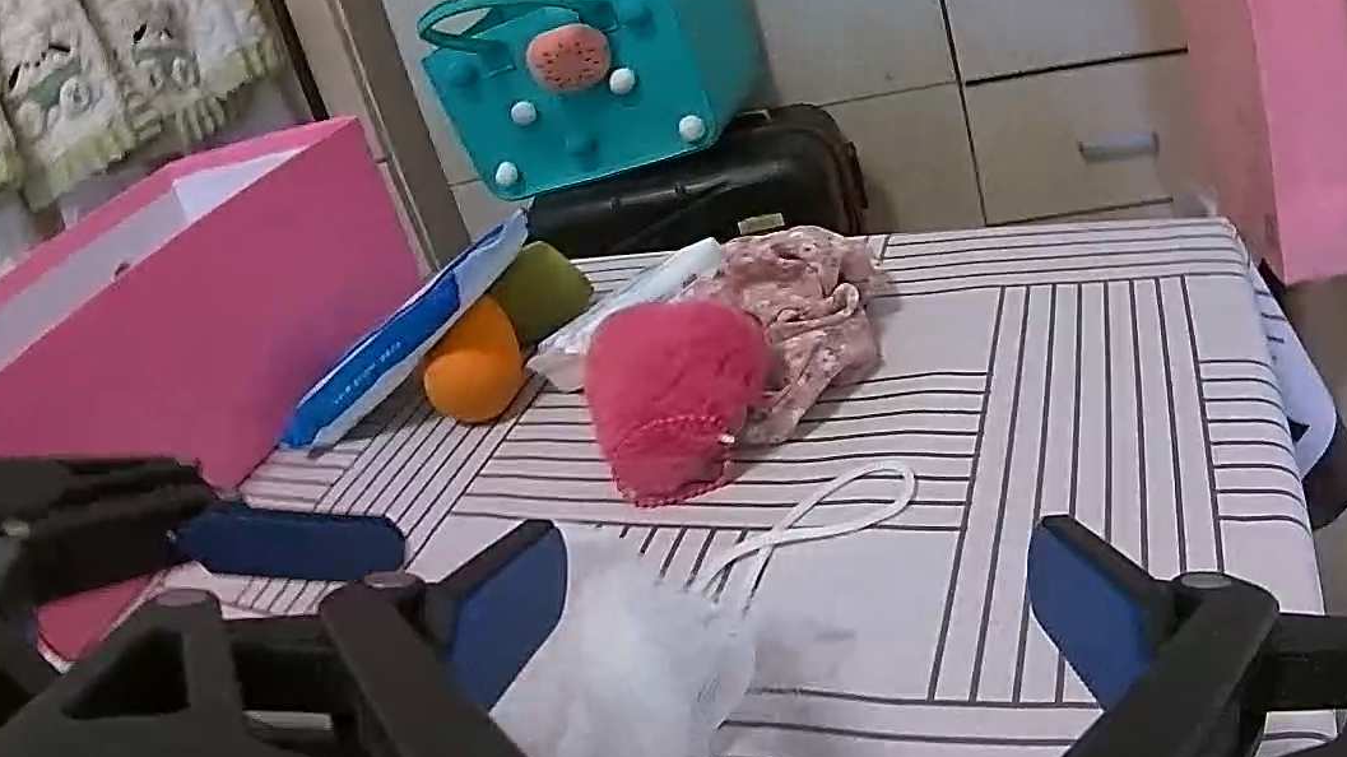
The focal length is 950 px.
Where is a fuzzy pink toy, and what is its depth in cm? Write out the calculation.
Location: (672, 379)
Edge pixels: (672, 304), (688, 497)
Span in pixels = √((688 − 672)² + (497 − 304)²) = 194 px
Real span ≈ 6.2 cm
Depth = focal length × real span / span in pixels = 950 × 6.2 / 194 = 30.4 cm
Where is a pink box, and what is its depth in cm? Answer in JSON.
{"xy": [176, 320], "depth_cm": 34.2}
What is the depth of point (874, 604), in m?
0.244
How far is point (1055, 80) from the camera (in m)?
1.073
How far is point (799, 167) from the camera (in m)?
0.963
